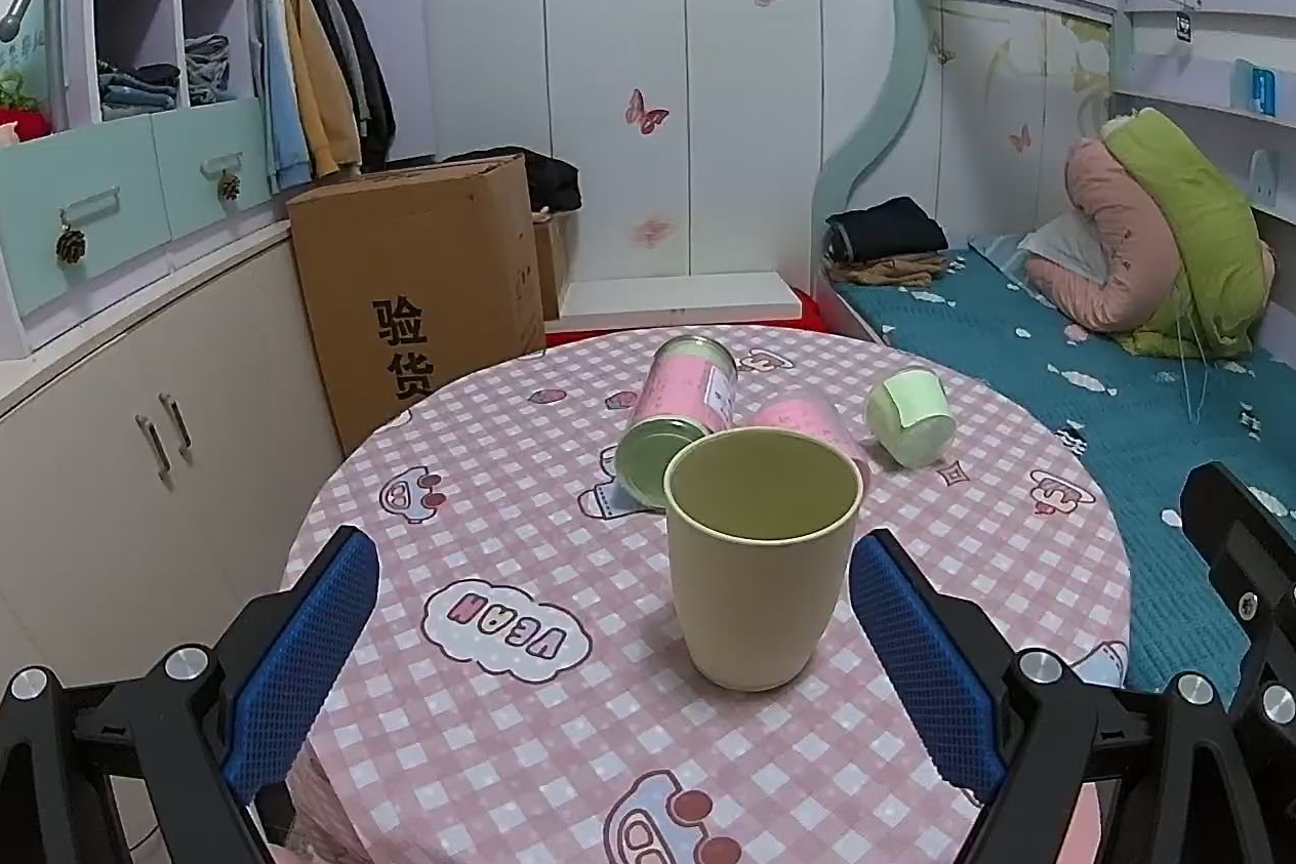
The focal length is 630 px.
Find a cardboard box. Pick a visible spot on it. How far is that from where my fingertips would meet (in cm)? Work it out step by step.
Where the fingertips would meet: at (612, 526), depth ≈ 13.1 cm
Cardboard box: at (548, 230), depth ≈ 151.7 cm
Ahead = object depth − fingertip depth = 151.7 − 13.1 = 138.6 cm
Right of the fingertips ≈ -16.0 cm
Down from the fingertips ≈ -35.7 cm
Total distance = √(ahead² + right² + down²) = √(138.6² + (-16.0)² + (-35.7)²) = 144.0 cm
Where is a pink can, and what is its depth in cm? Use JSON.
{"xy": [690, 392], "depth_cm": 39.5}
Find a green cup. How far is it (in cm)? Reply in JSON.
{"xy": [906, 410], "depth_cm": 38.5}
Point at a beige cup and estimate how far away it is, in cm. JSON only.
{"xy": [758, 503], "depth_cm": 28.1}
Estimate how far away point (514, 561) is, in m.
0.356
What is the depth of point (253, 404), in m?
1.024
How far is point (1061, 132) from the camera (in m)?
1.608
